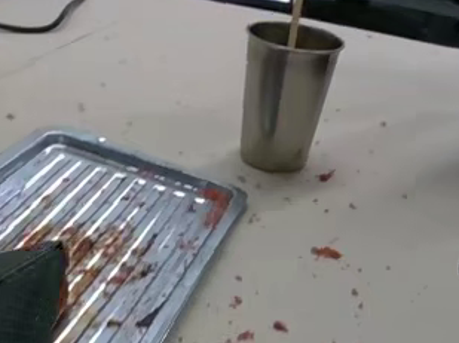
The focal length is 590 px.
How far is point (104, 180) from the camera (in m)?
0.36
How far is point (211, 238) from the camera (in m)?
0.32
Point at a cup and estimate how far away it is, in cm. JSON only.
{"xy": [287, 79], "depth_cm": 36.3}
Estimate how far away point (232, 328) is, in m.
0.27
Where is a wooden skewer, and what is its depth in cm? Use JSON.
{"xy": [293, 30], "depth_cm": 38.7}
